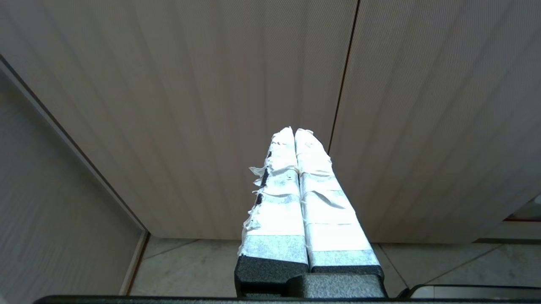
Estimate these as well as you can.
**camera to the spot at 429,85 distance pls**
The spot at 429,85 sits about 34.2 centimetres away.

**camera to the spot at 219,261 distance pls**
Depth: 74.1 centimetres.

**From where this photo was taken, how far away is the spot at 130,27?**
It's roughly 29.8 centimetres from the lens.

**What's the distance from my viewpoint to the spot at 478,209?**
Roughly 57.2 centimetres from the viewpoint.

